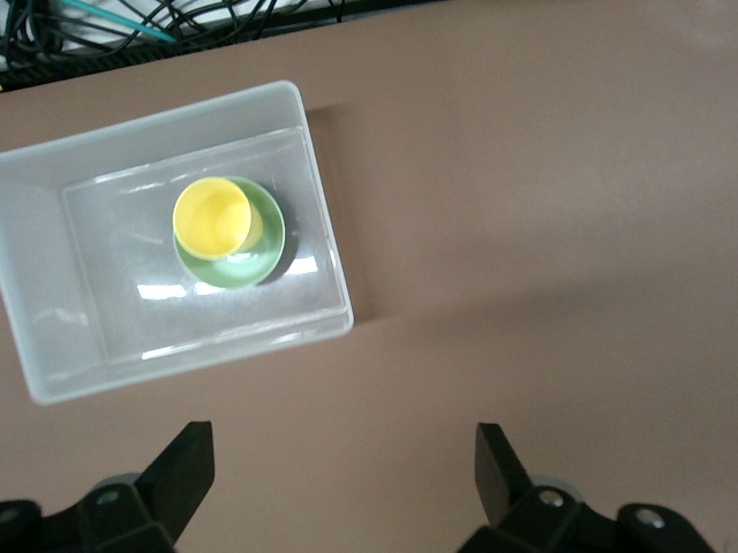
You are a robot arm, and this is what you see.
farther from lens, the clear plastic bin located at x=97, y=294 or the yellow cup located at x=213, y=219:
The clear plastic bin.
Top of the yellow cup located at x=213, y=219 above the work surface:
0.093m.
